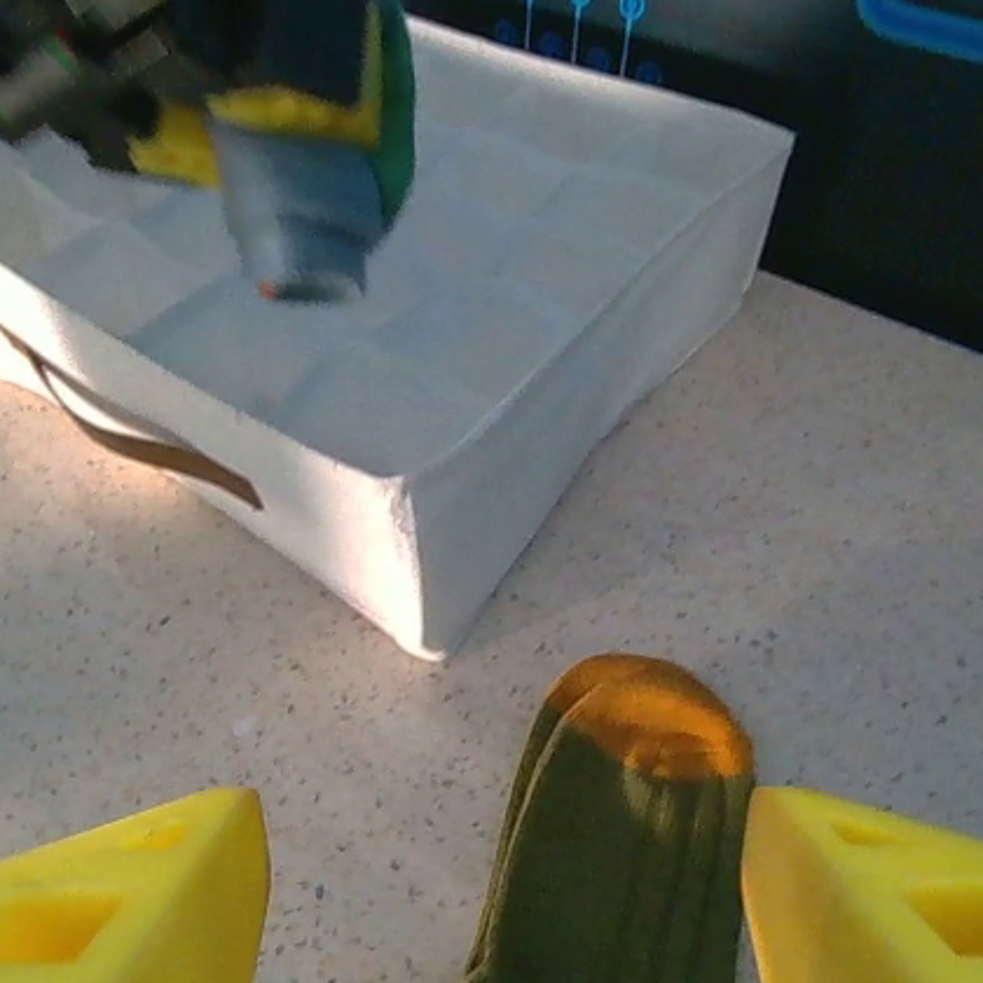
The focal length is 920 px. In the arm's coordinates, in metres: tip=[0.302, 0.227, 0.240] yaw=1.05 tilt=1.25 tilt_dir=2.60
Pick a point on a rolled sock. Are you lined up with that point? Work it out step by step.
Rolled sock: pixel (314, 148)
Going straight down, the gripper lands: below the picture
Error right in the picture ≈ -0.048 m
Error up in the picture ≈ 0.200 m
Picture right, in the arm's axes = (cos(yaw), sin(yaw)) = (cos(1.05), sin(1.05)) = (0.498, 0.867)
Picture up, in the arm's axes = (-sin(yaw), cos(yaw)) = (-0.867, 0.498)
Move = error right × picture right + error up × picture up = -0.048 × (0.498, 0.867) + 0.200 × (-0.867, 0.498) = (-0.197, 0.058) m
Target = tip + move = (0.302, 0.227) + (-0.197, 0.058) = (0.105, 0.285) m
Distance to move = √((-0.197)² + 0.058²) = 0.205 m
Lined up (within 0.02 m)? 0.205 ≥ 0.02, so no
